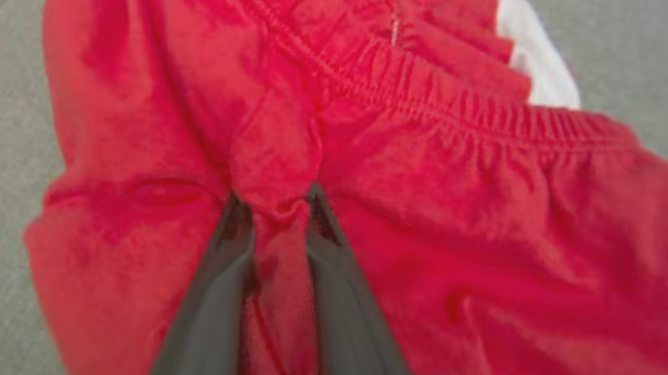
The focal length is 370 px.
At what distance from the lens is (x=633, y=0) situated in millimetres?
176

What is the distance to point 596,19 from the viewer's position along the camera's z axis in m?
0.169

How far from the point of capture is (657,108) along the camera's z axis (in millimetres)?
159

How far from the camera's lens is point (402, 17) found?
0.148 metres

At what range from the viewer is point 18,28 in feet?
0.405

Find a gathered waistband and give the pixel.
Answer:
(381, 72)

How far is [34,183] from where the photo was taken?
4.48 inches

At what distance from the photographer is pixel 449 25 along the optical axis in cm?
15.6
